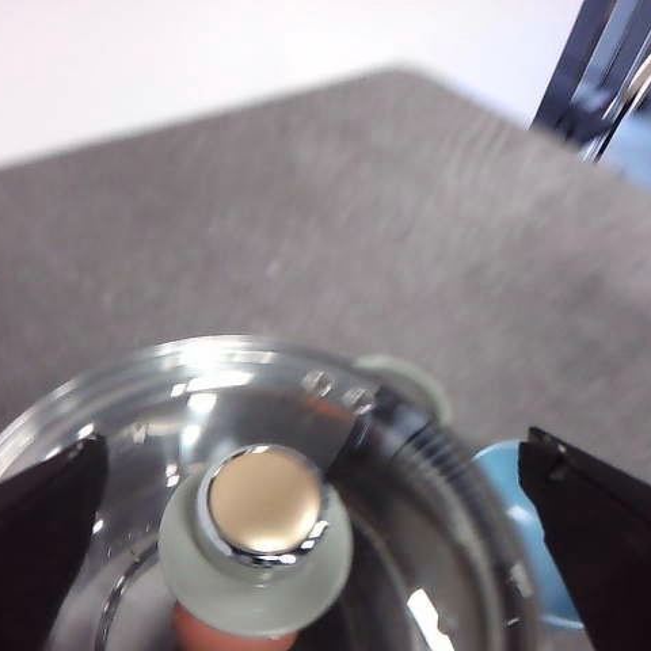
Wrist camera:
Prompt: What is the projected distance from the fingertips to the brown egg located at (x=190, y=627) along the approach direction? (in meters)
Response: Close to 0.063 m.

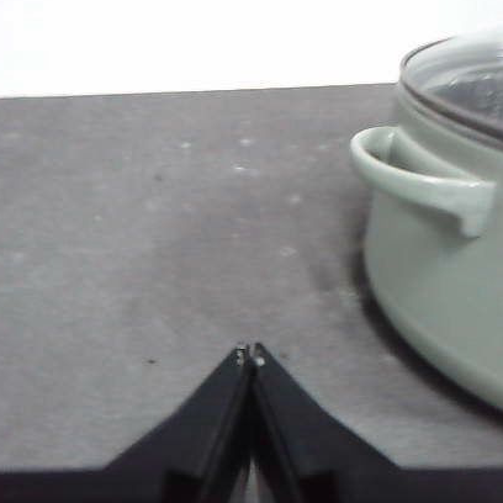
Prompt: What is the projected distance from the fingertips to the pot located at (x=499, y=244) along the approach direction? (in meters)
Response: Close to 0.099 m.

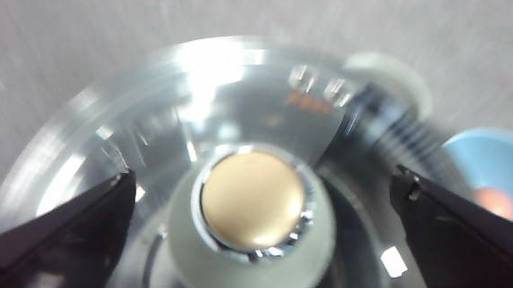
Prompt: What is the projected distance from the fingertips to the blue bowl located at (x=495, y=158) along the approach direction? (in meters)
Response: Close to 0.196 m.

